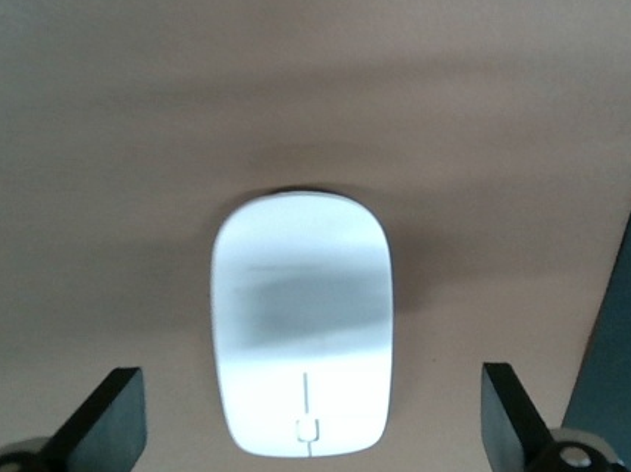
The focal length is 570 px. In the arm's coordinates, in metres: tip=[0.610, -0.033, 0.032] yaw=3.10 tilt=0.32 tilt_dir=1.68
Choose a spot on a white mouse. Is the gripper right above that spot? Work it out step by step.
White mouse: at (303, 275)
Spot straight below the gripper: (316, 314)
Gap right in the picture ≈ -0.004 m
Gap up in the picture ≈ 0.014 m
Picture right, in the arm's axes = (cos(yaw), sin(yaw)) = (cos(3.10), sin(3.10)) = (-0.999, 0.042)
Picture up, in the arm's axes = (-sin(yaw), cos(yaw)) = (-0.042, -0.999)
Move = gap right * picture right + gap up * picture up = -0.004 * (-0.999, 0.042) + 0.014 * (-0.042, -0.999) = (0.003, -0.014) m
Goal = tip + move = (0.610, -0.033) + (0.003, -0.014) = (0.613, -0.047) m
Length of the move = sqrt(0.003^2 + (-0.014)^2) = 0.014 m
Lined up (within 0.02 m)? 0.014 < 0.02, so yes
